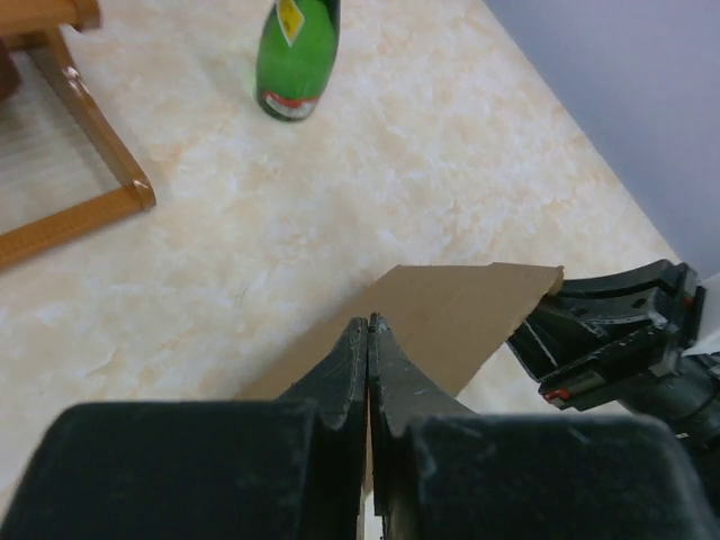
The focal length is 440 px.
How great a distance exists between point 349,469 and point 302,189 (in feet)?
1.251

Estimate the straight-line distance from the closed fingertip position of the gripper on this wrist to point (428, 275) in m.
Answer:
0.187

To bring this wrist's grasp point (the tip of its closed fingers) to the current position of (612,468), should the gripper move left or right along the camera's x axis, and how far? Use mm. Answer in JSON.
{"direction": "right", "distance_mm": 16}

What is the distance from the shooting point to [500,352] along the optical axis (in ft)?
1.398

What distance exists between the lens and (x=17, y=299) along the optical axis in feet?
0.987

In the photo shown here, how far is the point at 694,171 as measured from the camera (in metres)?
0.582

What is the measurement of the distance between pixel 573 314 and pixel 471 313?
6.1cm

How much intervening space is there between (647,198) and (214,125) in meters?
0.595

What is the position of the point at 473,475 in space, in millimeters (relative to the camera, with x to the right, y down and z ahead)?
(8, 14, 31)

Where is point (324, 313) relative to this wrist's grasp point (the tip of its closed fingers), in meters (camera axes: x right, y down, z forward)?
(-0.036, 0.017, 0.229)

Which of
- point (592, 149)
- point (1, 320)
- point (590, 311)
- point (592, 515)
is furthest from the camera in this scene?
point (592, 149)

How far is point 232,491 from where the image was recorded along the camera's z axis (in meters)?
0.030

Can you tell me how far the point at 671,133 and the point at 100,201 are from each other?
67.8cm

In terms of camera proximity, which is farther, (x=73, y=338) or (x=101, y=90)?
(x=101, y=90)

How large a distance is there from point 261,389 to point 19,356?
6.33 inches

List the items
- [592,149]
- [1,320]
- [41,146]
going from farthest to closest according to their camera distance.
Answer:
1. [592,149]
2. [41,146]
3. [1,320]

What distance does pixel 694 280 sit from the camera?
0.253 meters

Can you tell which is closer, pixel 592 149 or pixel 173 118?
pixel 173 118

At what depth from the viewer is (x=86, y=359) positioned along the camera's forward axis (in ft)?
0.991

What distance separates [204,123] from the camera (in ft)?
1.338

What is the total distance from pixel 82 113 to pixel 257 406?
0.390 m

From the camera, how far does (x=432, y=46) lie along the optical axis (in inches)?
22.61

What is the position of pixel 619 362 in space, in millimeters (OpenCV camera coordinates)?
(144, 52, 247)

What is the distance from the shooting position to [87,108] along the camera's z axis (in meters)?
0.325

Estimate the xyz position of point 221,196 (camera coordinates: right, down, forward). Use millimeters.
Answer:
(-127, -65, 386)

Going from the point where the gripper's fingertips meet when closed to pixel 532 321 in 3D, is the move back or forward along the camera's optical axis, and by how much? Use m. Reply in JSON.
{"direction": "forward", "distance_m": 0.133}

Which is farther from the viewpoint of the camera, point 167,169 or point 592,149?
point 592,149
